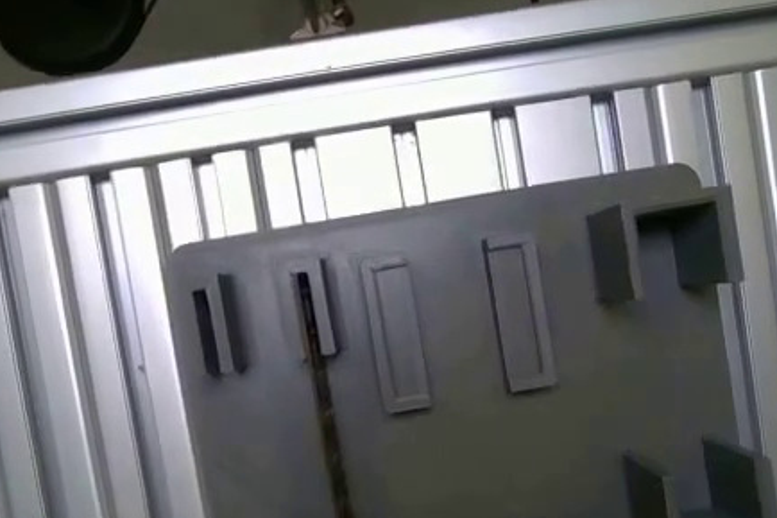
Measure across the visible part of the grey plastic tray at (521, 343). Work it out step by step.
Actual size ≈ 20.6 cm
Edge pixels: (212, 514), (735, 427)
Size in pixels = sqrt((735 - 212)^2 + (514 - 427)^2) = 530 px
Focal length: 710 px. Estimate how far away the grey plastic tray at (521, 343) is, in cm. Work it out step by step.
Distance from the camera = focal length * actual size / size in pixels = 710 * 20.6 / 530 = 27.6 cm
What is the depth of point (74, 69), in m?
1.050
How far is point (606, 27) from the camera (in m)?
0.274
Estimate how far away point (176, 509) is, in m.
0.278
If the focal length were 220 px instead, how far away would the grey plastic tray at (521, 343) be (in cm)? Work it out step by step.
Distance from the camera = focal length * actual size / size in pixels = 220 * 20.6 / 530 = 8.6 cm
